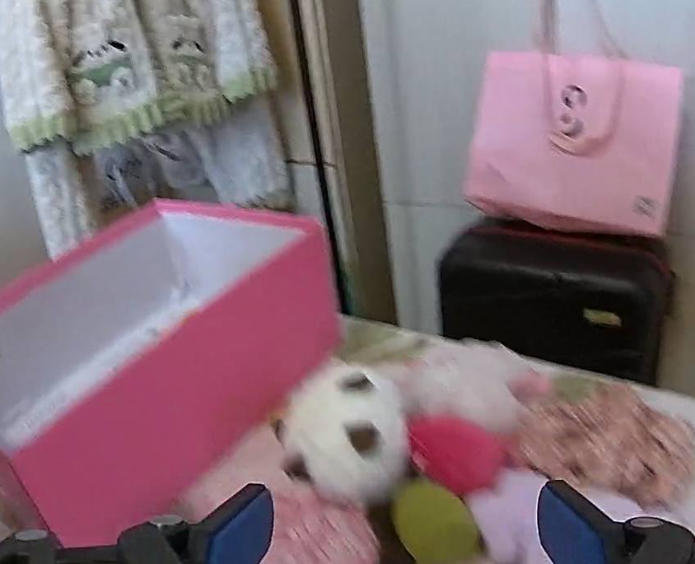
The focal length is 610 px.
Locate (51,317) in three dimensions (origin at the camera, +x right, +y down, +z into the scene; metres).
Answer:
(-0.257, 0.024, 0.487)

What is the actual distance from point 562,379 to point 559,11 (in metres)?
0.70

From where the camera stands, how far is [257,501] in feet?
0.42

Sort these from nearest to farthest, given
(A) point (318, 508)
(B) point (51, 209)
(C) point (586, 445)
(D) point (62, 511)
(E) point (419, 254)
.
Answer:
(D) point (62, 511), (C) point (586, 445), (A) point (318, 508), (B) point (51, 209), (E) point (419, 254)

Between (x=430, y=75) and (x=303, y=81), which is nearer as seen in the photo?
(x=303, y=81)

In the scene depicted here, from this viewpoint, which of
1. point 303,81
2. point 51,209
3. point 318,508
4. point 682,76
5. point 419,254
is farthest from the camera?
point 419,254

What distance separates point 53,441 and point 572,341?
75.7cm

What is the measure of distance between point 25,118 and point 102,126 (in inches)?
5.95

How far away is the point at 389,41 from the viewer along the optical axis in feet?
3.43

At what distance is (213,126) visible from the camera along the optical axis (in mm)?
1327

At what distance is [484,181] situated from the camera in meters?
0.93

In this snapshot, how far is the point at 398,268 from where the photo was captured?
1274 millimetres

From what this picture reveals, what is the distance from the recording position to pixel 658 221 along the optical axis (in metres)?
0.78

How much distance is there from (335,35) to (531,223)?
62.0 centimetres

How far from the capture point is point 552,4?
87.4cm

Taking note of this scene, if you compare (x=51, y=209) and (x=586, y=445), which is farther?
(x=51, y=209)

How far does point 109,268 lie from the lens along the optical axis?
533 mm

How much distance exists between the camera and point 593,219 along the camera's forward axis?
836mm

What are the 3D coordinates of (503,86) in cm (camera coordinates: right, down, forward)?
(23.6, -31.1, 90.5)

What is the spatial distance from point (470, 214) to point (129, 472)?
2.965 ft

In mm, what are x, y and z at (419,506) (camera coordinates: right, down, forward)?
(37, 118, 307)

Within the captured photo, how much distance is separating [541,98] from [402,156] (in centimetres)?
33.5
